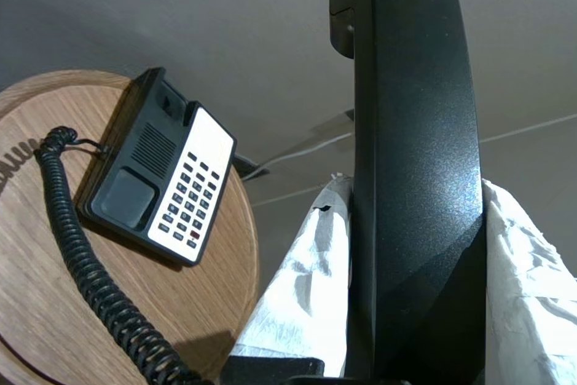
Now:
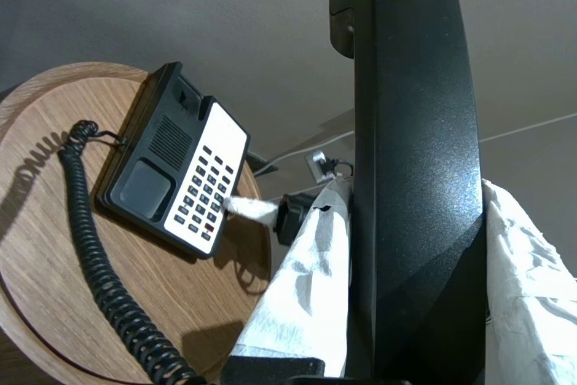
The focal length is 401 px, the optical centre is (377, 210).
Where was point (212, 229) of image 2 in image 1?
[198, 237]
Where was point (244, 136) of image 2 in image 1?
[231, 140]
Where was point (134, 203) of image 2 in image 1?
[116, 212]
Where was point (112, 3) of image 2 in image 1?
[94, 8]
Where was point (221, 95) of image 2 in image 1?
[209, 99]
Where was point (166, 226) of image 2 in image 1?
[150, 235]
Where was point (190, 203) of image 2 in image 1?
[175, 211]
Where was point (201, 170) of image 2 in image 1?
[186, 176]
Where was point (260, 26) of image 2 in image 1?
[246, 30]
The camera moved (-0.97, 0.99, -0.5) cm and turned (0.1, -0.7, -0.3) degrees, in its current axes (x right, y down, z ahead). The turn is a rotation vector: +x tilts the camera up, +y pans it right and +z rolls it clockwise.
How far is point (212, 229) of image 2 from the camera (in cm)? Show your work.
Same point in image 1: (198, 237)
Lens distortion: small
Without the rotation = (198, 237) rotated by (-0.1, 0.7, 0.3) degrees = (204, 237)
Disparity in x = 204 - 212 = -8 px, too small to triangulate
Depth ≈ 52.3 cm
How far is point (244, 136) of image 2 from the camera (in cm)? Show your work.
Same point in image 1: (231, 140)
Lens distortion: small
Without the rotation = (231, 140) rotated by (-0.1, 0.7, 0.3) degrees = (237, 140)
Disparity in x = 237 - 244 = -7 px, too small to triangulate
Depth ≈ 60.6 cm
